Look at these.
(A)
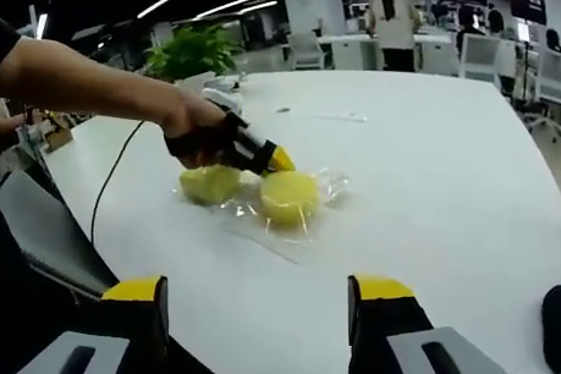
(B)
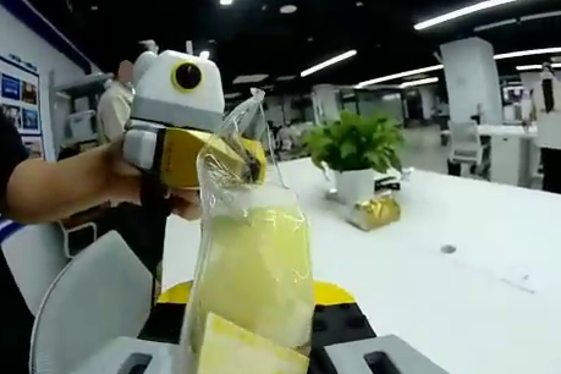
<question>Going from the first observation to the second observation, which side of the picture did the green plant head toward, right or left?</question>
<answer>right</answer>
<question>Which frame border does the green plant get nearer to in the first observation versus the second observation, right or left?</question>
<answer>left</answer>
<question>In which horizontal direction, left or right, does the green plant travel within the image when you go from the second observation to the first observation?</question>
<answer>left</answer>
